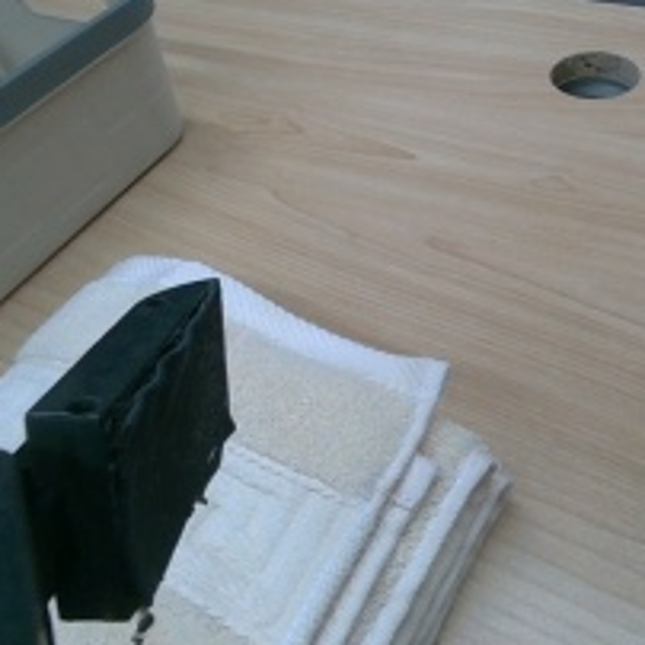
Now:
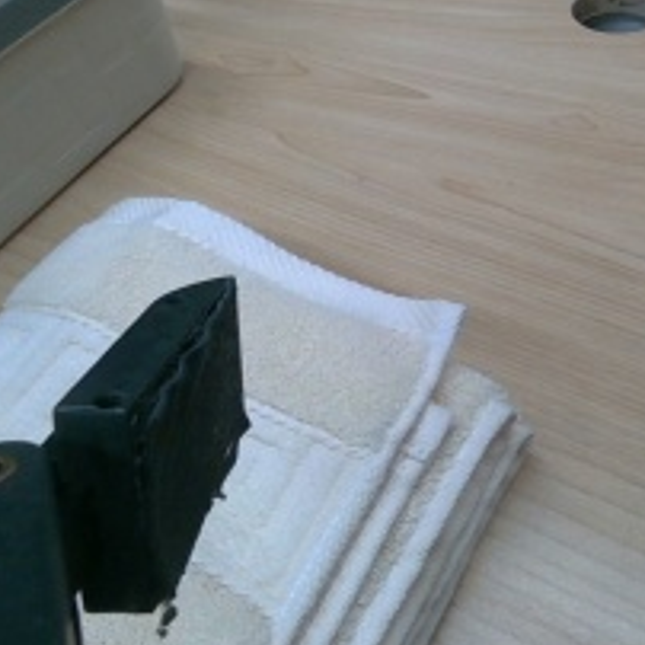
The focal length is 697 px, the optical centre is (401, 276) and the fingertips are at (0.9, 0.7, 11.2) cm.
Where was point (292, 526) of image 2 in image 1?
[289, 571]
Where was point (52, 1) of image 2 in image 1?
[66, 70]
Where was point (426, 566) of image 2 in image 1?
[412, 608]
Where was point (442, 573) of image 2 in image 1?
[427, 614]
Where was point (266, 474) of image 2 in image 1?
[265, 521]
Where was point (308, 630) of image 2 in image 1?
out of view
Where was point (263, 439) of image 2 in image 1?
[261, 487]
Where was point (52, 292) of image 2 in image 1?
[64, 347]
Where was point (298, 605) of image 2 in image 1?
out of view
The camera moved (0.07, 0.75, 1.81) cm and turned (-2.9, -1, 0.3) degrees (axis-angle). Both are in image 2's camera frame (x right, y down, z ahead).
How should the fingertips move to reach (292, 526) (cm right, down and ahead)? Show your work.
In image 1: (289, 571)
Lens distortion: small
With the camera's turn undone = (289, 571) rotated by (2.9, 1, -0.3) degrees = (305, 530)
Shift in x = 305 − 292 = 13 px
Pixels from centre = 305 − 401 = -96 px
Depth = (focal length × move right − pixels from centre × move ahead) / shift = (697 × 0.07 − (-96) × 1.81) / 13 = (48.79 − (-173.76)) / 13 = 222.55 / 13 = 17.1 cm
Right of the camera = (x − centre x) × depth / focal length = (292 − 401) × 17.1 / 697 = -2.7 cm
Down from the camera = (y − centre y) × depth / focal length = (526 − 276) × 17.1 / 697 = 6.1 cm
From the fingertips = (right, down, depth) − fingertips = (-2.7, 6.1, 17.1) − (0.9, 0.7, 11.2) = (-3.6, 5.4, 5.9) cm
Would the fingertips close on that exact spot? no
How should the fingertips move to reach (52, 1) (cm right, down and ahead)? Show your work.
In image 1: (66, 70)
Lens distortion: small
With the camera's turn undone = (66, 70) rotated by (2.9, 1, -0.3) degrees = (74, 35)
Shift in y = 35 − 1 = 34 px
Pixels from centre = 35 − 276 = -241 px
Depth = (focal length × move down − pixels from centre × move ahead) / shift = (697 × 0.75 − (-241) × 1.81) / 34 = (522.75 − (-436.21)) / 34 = 958.96 / 34 = 28.2 cm
Right of the camera ≈ -14.2 cm
Down from the camera ≈ -11.3 cm
From the fingertips = (right, down, depth) − fingertips = (-14.2, -11.3, 28.2) − (0.9, 0.7, 11.2) = (-15.1, -12.0, 17.0) cm
Would the fingertips close on that exact spot? no
